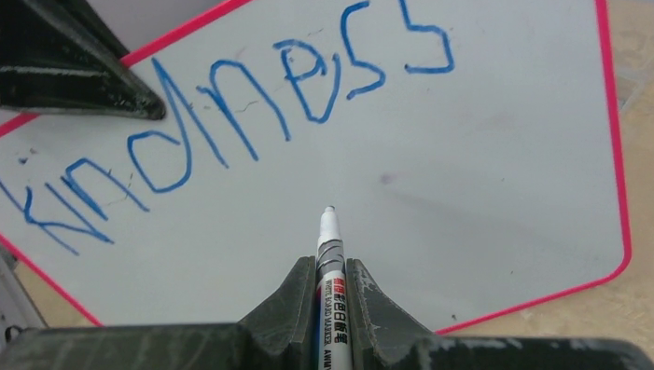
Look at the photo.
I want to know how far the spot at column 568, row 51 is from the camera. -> 225 millimetres
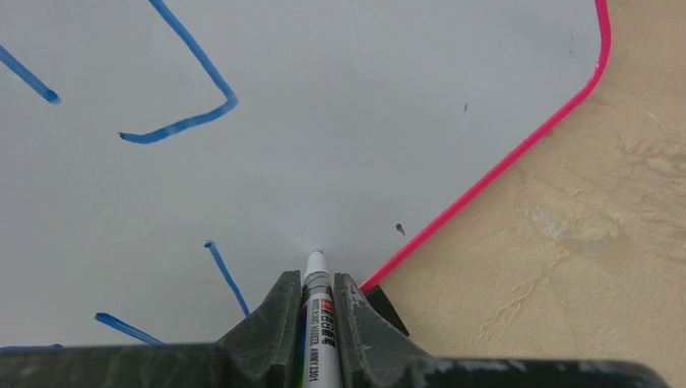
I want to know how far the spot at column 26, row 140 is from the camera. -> 127 millimetres
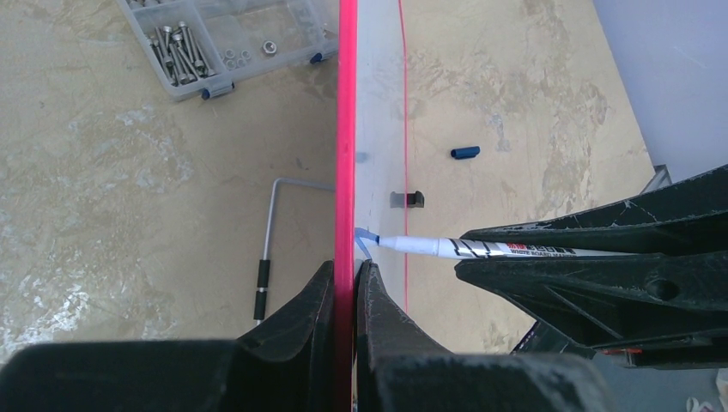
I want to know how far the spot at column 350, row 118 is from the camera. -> 122 millimetres
